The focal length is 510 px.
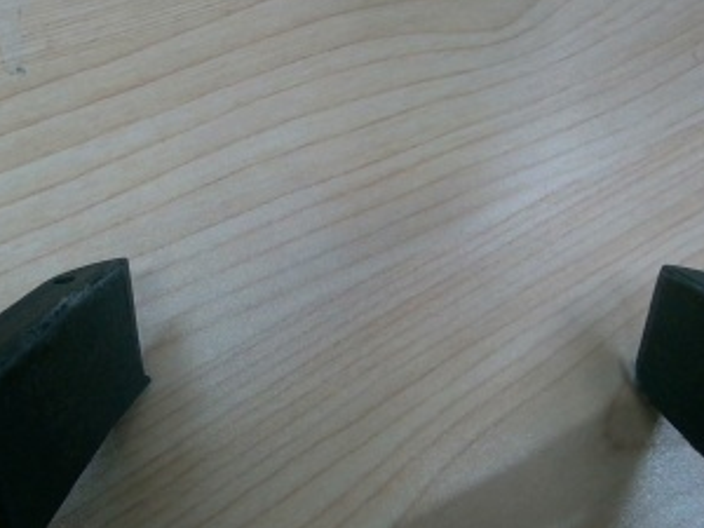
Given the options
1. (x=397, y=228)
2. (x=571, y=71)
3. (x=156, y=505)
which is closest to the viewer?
(x=156, y=505)

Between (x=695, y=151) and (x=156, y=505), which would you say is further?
(x=695, y=151)

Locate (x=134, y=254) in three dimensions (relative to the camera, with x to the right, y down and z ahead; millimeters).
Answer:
(-45, -2, 105)

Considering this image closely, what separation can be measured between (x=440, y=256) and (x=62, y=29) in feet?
0.369

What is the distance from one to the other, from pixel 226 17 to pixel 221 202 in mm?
57

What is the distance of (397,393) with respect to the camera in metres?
0.096

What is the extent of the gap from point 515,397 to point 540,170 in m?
0.053

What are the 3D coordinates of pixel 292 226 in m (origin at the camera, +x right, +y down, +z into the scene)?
(-0.013, -0.008, 0.109)

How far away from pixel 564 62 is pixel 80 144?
0.394ft

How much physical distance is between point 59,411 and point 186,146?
2.72 inches

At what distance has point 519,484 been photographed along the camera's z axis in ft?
0.294

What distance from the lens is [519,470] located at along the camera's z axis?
3.57 inches

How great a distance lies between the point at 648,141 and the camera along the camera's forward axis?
0.400 feet

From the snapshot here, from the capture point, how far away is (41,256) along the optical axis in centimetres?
10.4

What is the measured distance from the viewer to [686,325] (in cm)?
7.6

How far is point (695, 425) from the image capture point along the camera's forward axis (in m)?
0.076

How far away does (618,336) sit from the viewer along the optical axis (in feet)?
0.335

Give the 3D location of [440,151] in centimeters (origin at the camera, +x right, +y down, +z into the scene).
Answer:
(2.0, -2.6, 11.8)

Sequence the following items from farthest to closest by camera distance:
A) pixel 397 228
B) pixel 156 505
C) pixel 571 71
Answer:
pixel 571 71
pixel 397 228
pixel 156 505

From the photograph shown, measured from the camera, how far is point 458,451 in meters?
0.092

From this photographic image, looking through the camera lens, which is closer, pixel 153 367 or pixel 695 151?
pixel 153 367

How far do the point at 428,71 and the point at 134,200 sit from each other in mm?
77
